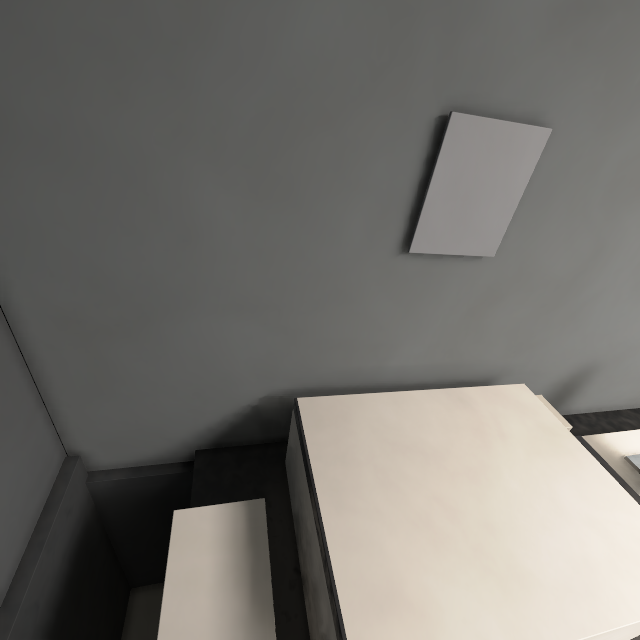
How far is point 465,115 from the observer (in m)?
0.680

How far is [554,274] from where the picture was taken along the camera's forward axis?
1.016 meters

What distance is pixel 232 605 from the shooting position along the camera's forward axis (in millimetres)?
696

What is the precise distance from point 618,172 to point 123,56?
1.113m

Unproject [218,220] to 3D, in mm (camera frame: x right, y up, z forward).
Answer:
(-215, 211, 721)

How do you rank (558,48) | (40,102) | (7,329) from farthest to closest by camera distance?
1. (7,329)
2. (558,48)
3. (40,102)

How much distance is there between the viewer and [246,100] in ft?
2.005

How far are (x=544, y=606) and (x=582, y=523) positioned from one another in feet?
0.798

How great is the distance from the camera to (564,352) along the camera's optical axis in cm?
125.2

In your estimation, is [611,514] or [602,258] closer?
[611,514]

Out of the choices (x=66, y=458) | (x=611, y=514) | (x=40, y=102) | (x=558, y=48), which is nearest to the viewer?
(x=40, y=102)

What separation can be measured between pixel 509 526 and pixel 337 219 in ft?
2.558

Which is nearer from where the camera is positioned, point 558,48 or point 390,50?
point 390,50

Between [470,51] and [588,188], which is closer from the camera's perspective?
[470,51]

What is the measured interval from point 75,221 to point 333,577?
833 millimetres

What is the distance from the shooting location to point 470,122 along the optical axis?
2.264ft

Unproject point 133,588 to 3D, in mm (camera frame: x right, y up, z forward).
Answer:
(-835, -1201, 1525)

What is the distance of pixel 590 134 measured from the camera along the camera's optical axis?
30.93 inches

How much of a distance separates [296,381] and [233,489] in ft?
1.249

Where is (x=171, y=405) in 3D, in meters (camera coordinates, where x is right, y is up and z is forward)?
(-0.434, -0.250, 0.996)

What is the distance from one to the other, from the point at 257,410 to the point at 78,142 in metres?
0.804

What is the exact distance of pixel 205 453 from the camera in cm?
112.5

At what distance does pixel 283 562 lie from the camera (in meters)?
0.901
